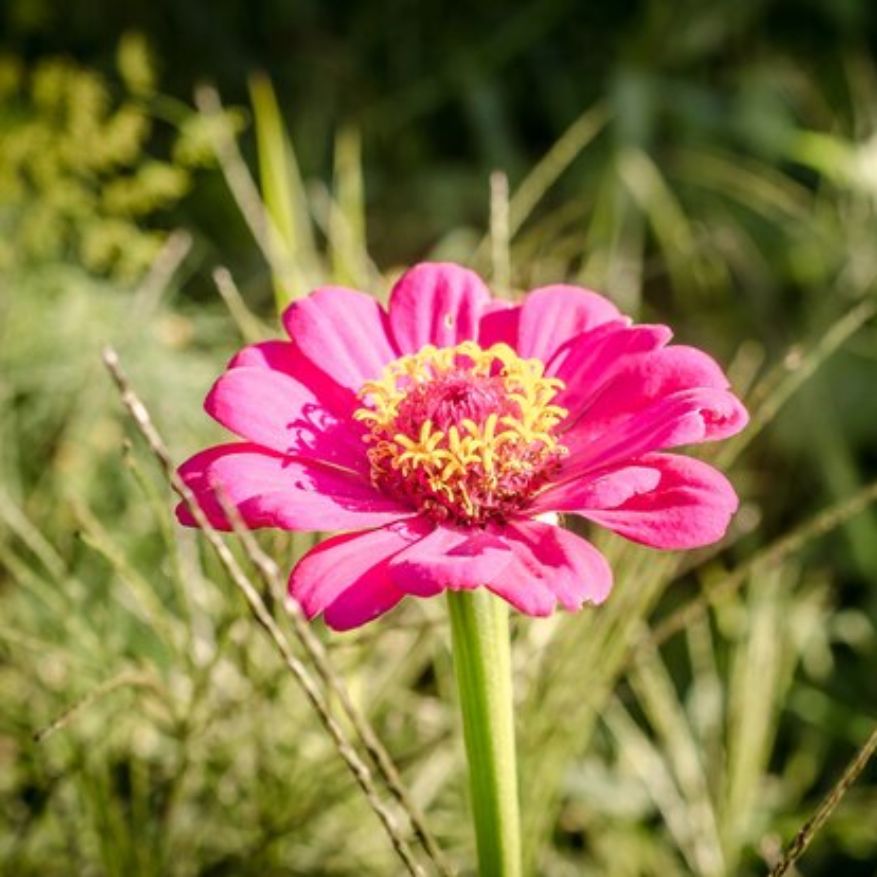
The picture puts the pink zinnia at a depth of 24.7 centimeters.
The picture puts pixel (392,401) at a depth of 25.0 centimeters.
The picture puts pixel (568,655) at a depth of 31.2 centimeters.
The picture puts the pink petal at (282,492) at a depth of 23.3 centimeters.
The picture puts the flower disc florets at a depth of 25.2 centimeters.
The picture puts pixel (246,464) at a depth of 23.7 centimeters.
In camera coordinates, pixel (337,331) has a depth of 25.5 centimeters.
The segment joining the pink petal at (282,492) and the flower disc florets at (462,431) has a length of 2.6 centimeters.
